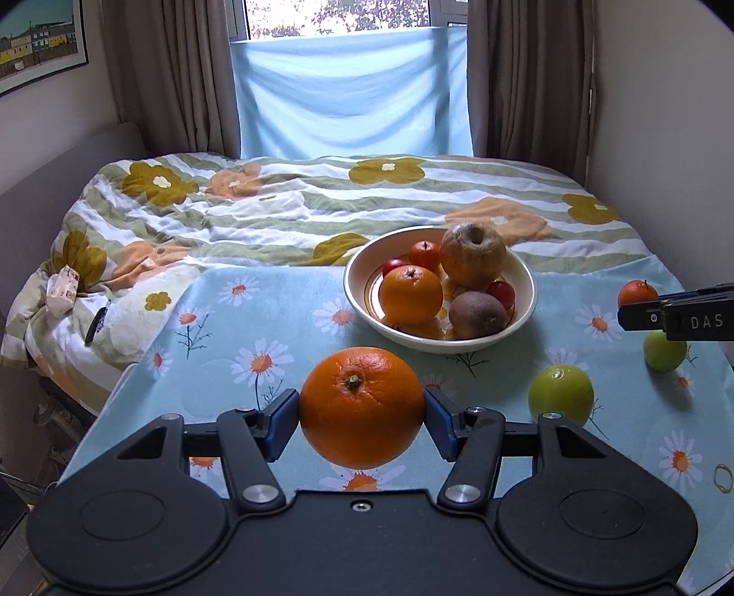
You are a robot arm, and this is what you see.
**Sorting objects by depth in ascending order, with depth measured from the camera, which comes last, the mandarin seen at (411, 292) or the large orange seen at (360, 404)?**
the mandarin

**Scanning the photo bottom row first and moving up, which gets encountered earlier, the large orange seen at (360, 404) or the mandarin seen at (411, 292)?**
the large orange

